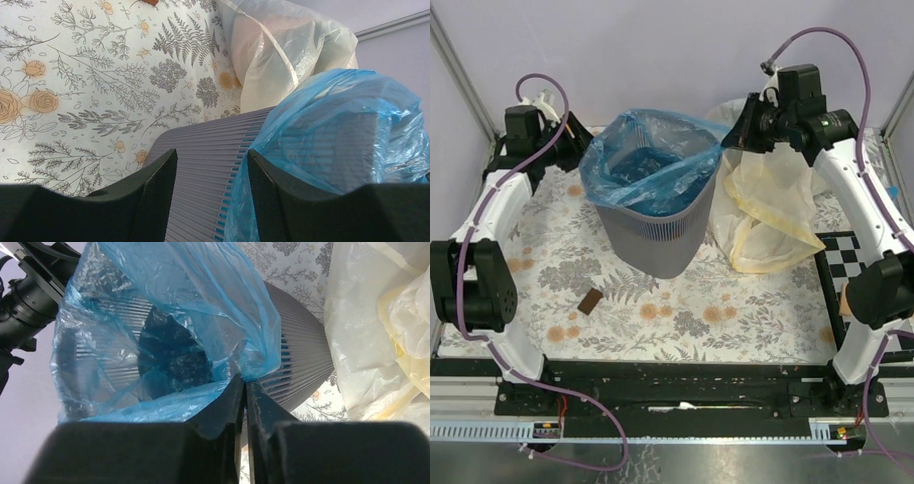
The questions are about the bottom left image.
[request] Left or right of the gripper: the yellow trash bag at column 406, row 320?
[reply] right
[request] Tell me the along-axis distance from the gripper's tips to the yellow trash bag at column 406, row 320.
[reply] ~0.112 m
